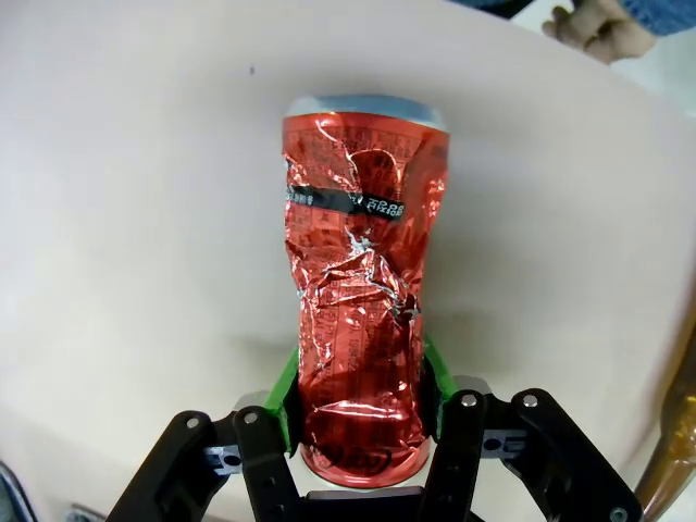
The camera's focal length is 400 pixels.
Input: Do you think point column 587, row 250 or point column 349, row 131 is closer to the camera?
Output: point column 349, row 131
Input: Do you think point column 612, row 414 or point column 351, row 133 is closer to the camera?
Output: point column 351, row 133
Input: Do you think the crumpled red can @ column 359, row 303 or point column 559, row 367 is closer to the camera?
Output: the crumpled red can @ column 359, row 303
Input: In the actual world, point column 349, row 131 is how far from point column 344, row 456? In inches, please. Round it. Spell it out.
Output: four inches
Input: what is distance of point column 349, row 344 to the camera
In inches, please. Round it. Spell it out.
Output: five inches
